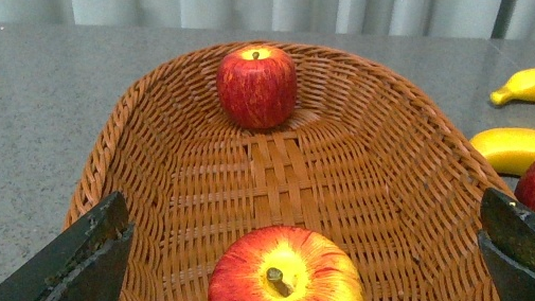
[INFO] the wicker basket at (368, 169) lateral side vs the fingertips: Right.
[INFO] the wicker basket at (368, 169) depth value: 336 millimeters.
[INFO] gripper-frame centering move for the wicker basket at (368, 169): Right: 79 millimeters and down: 142 millimeters.
